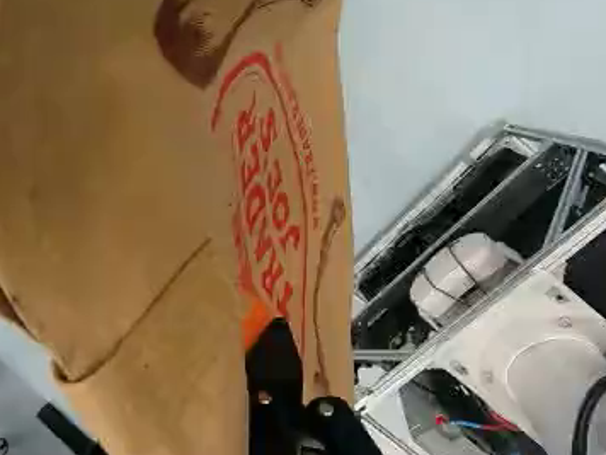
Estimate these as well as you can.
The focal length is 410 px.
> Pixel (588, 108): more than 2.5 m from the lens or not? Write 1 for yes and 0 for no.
0
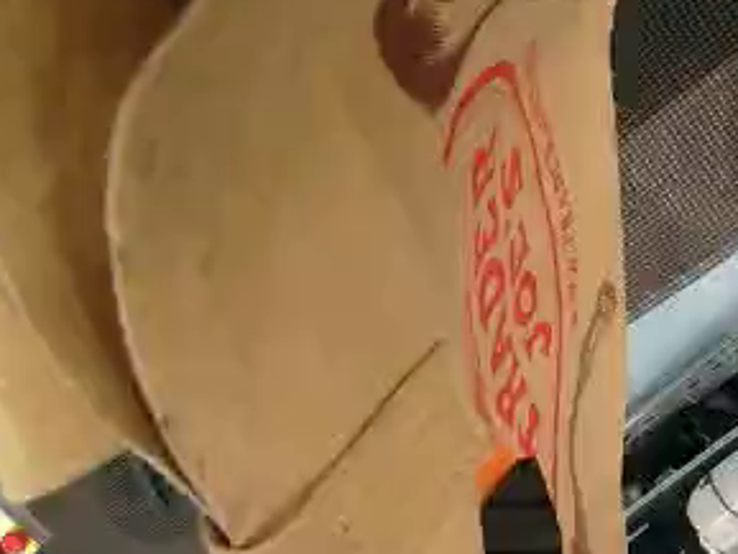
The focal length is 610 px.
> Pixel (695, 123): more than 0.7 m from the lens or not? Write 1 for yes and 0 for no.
0
